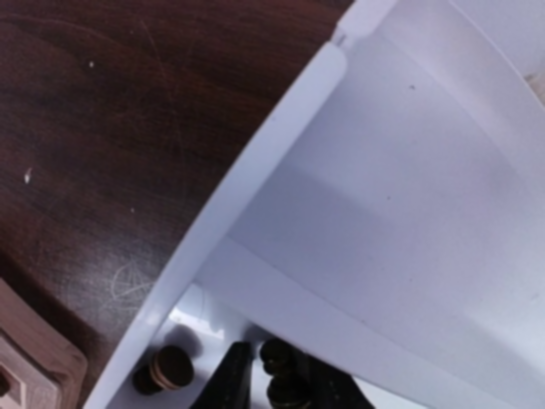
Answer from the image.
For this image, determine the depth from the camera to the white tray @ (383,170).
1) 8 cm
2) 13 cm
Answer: 1
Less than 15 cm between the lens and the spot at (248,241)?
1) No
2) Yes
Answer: 2
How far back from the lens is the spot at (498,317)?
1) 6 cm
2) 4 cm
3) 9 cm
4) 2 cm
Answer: 3
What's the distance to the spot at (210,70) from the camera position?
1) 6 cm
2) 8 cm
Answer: 2
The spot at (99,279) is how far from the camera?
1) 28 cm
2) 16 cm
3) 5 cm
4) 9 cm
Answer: 4
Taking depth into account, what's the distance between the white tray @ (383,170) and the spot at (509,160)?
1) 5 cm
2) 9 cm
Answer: 1
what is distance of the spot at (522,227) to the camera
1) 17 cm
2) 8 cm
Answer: 2
